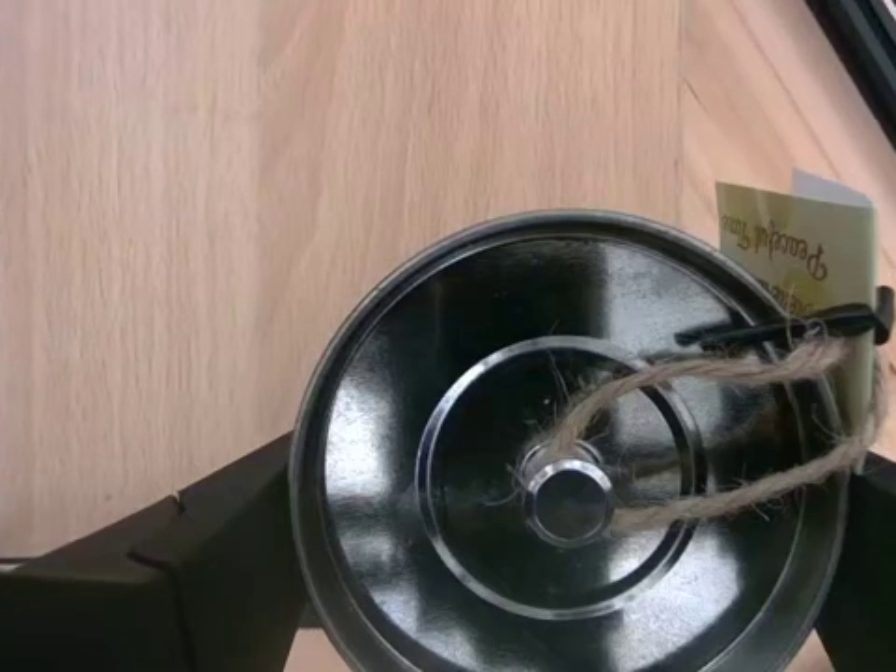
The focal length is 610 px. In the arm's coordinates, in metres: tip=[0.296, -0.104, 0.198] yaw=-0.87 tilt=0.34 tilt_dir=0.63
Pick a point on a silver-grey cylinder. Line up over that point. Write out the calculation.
Silver-grey cylinder: pixel (570, 506)
Spot straight below the gripper: (546, 442)
Offset right in the picture ~ 0.000 m
Offset up in the picture ~ -0.004 m
Picture right, in the arm's axes = (cos(yaw), sin(yaw)) = (cos(-0.87), sin(-0.87)) = (0.645, -0.764)
Picture up, in the arm's axes = (-sin(yaw), cos(yaw)) = (0.764, 0.645)
Move = offset right * picture right + offset up * picture up = 0.000 * (0.645, -0.764) + (-0.004) * (0.764, 0.645) = (-0.003, -0.003) m
Goal = tip + move = (0.296, -0.104) + (-0.003, -0.003) = (0.293, -0.107) m
Distance to move = sqrt((-0.003)**2 + (-0.003)**2) = 0.004 m
Lined up before the move (within 0.02 m)? 0.004 < 0.02, so yes
